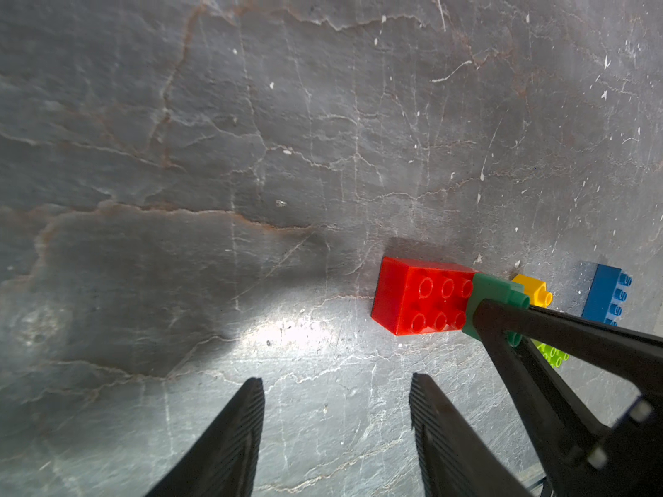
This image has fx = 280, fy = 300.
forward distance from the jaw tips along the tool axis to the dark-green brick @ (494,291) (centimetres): 5.4
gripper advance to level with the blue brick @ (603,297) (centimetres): 17.7
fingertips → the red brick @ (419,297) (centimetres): 6.1
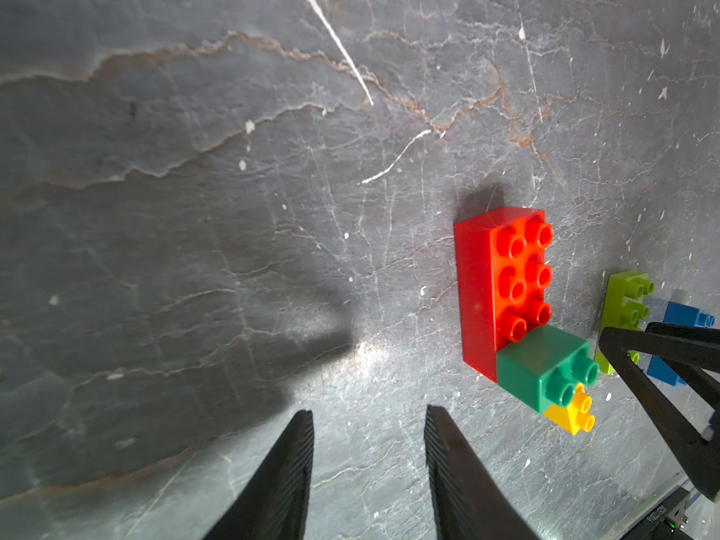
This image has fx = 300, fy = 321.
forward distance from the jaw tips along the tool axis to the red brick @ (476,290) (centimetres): 4.2
